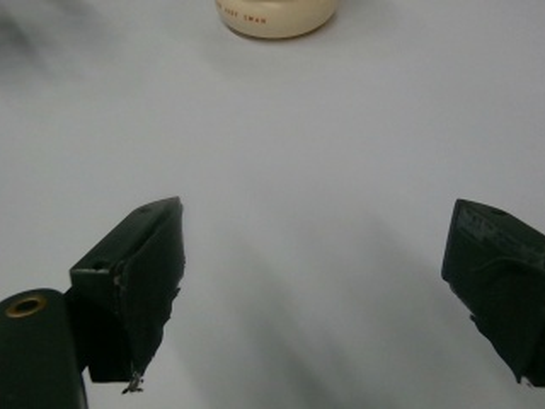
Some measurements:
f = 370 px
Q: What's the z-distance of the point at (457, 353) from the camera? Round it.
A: approximately 15 cm
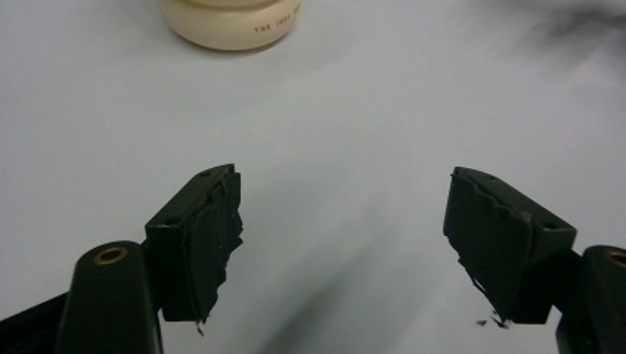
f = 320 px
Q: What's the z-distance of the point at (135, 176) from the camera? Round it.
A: approximately 17 cm
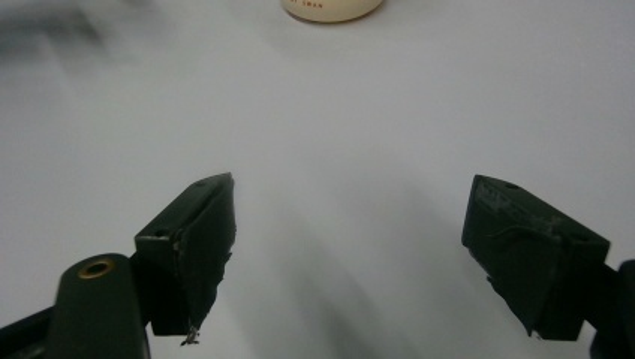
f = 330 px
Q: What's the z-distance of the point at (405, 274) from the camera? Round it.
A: approximately 15 cm
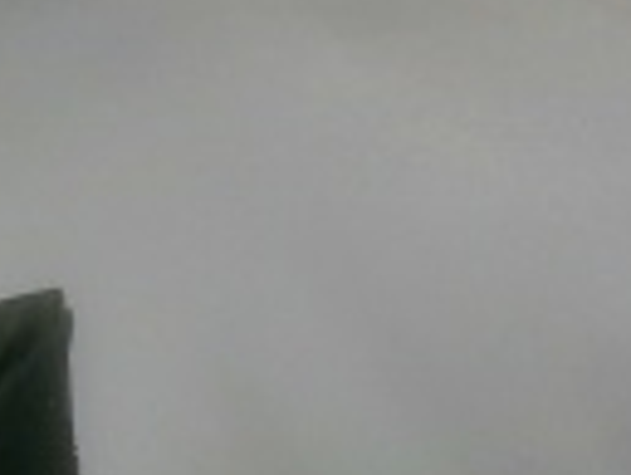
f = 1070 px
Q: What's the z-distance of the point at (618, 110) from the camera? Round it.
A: approximately 25 cm
